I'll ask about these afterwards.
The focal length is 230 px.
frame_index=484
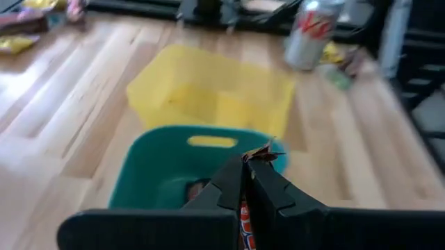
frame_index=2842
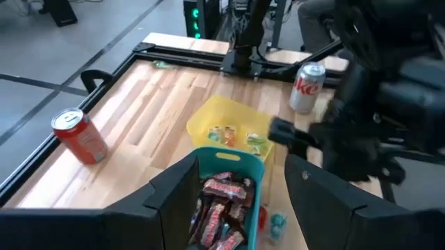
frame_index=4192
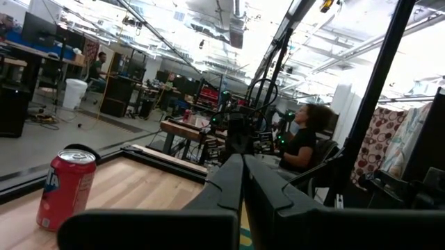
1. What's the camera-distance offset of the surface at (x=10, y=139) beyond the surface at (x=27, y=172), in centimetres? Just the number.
56.3
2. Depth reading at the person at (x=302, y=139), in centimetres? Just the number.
204.1
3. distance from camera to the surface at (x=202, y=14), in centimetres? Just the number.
504.7
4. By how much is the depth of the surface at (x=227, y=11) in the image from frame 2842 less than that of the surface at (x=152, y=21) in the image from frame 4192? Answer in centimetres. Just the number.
269.6
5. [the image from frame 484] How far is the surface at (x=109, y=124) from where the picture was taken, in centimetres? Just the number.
30.6
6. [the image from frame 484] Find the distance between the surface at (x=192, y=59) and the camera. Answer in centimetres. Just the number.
33.0
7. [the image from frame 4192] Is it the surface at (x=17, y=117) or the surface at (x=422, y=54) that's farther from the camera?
surface at (x=422, y=54)
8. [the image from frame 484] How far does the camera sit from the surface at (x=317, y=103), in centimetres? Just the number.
37.4
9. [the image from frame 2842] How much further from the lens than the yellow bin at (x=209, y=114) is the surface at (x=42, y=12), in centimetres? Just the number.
252.2
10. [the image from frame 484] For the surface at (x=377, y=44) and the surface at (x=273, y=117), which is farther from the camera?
surface at (x=377, y=44)
